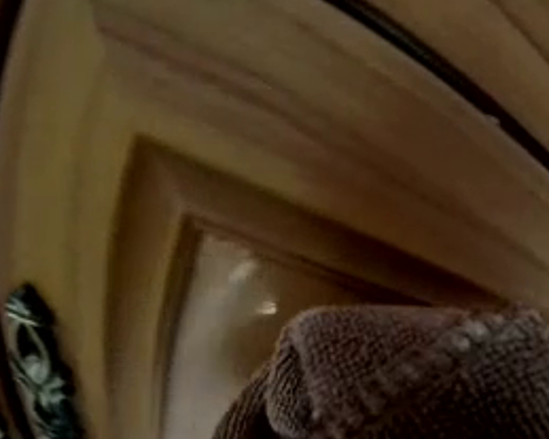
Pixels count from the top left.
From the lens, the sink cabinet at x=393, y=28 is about 5.1 centimeters away.
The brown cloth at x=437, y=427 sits 6.3 centimeters from the camera.
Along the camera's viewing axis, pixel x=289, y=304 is 8.9 centimeters out.
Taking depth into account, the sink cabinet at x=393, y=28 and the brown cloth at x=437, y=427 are 9.0 centimeters apart.
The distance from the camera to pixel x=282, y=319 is 9.3 centimeters.
